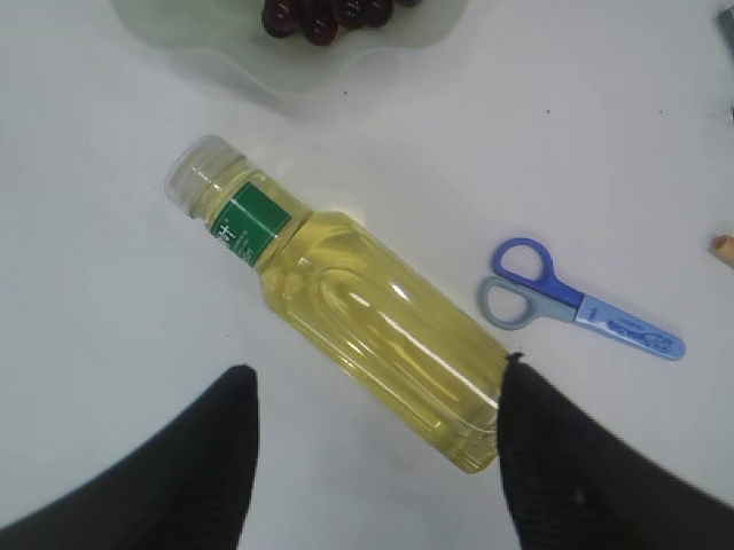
Operator: Compute the depth of the bottle at (354, 304) in camera coordinates.
Robot: 26.0 centimetres.
Operator: How far does the surface at (224, 248) lie from the point of view of this shot?
Robot: 31.3 centimetres.
Operator: How far is the surface at (208, 253) from me, looking through this camera?
Robot: 31.2 centimetres.
